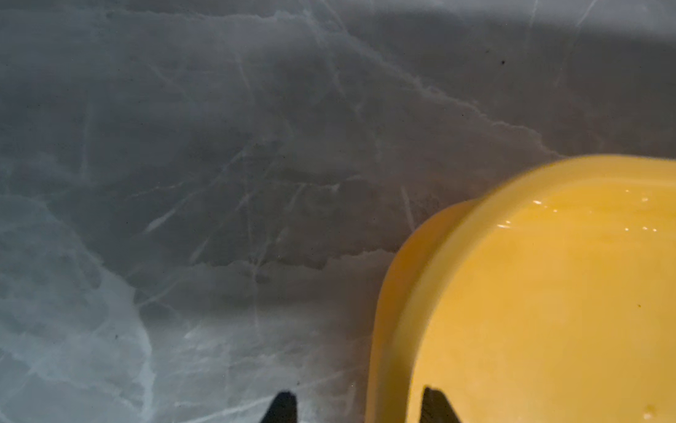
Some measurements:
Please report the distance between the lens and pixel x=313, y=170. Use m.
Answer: ~0.143 meters.
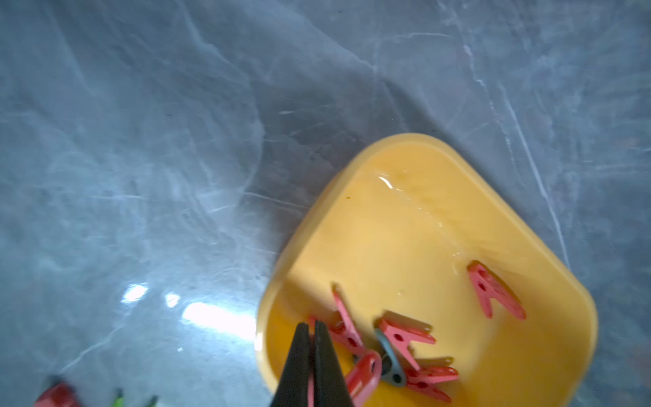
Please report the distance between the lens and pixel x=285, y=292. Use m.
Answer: ~0.180 meters.
